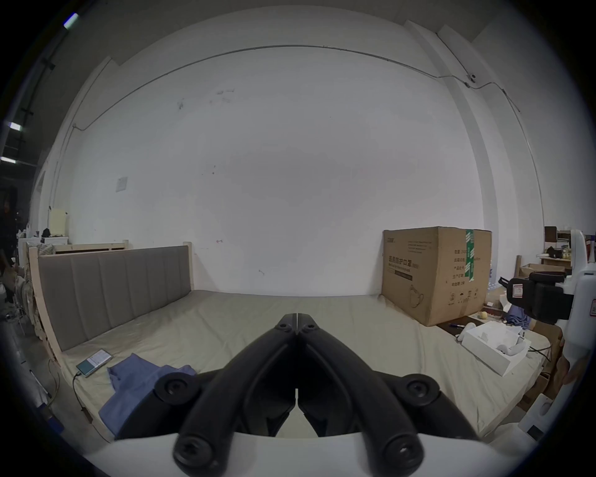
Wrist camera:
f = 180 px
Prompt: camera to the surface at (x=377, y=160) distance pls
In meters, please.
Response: 1.260

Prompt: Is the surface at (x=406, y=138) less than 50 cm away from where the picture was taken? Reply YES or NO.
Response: NO

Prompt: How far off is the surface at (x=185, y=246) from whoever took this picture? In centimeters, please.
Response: 117.6

